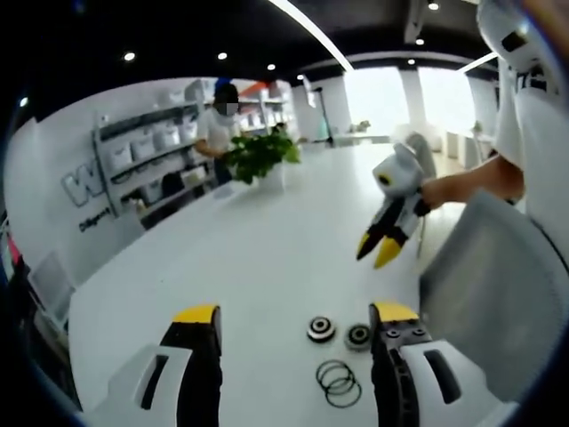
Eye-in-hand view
Q: What's the camera depth reading for the spot at (313,117)? Roughly is fine.
A: approximately 15 ft
Q: So how far away from us is the spot at (361,63) in this picture? Roughly is fine.
A: approximately 11 ft
Q: How far does the camera sit from the spot at (429,119)? Roughly is fine.
A: approximately 11 ft
